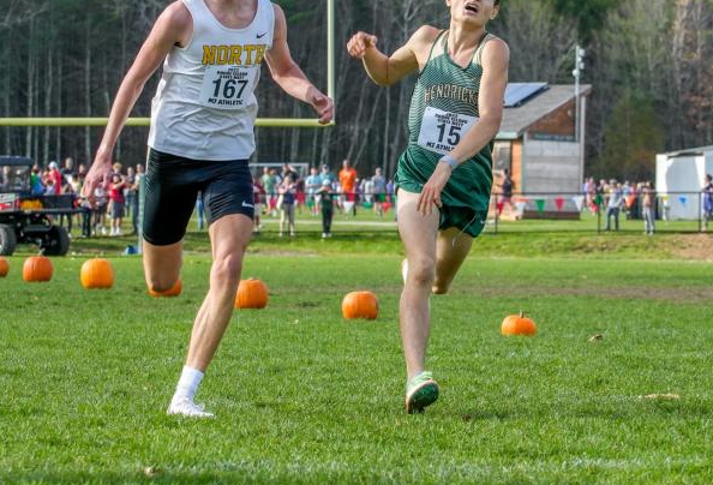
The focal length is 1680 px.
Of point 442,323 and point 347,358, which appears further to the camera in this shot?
point 442,323

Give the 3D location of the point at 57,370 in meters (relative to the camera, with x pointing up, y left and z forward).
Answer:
(-0.69, 1.61, 9.05)

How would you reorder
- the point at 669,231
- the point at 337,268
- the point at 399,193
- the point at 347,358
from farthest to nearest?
the point at 669,231 → the point at 337,268 → the point at 347,358 → the point at 399,193

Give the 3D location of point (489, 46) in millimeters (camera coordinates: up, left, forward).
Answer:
(943, -637, 8088)

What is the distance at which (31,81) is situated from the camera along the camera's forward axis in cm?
6568

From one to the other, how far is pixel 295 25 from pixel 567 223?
34105 mm

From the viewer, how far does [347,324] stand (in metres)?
12.9

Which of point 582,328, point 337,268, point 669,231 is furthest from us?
point 669,231

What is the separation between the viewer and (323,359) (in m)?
9.86

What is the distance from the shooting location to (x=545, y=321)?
13.6 meters

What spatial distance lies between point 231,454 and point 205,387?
231 centimetres

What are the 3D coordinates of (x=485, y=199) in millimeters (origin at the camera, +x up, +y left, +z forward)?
(211, -637, 8337)

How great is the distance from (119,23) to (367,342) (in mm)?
56905

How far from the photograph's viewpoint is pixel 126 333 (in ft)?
38.3

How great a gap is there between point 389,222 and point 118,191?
8713 mm

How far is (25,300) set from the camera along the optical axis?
15218mm

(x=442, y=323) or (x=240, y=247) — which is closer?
(x=240, y=247)

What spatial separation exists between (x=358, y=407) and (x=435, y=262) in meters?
0.83

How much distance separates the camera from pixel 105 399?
304 inches

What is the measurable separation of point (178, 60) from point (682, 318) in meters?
7.55

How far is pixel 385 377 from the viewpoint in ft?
29.3

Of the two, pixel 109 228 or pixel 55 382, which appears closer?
pixel 55 382

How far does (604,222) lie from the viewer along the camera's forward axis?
47147mm
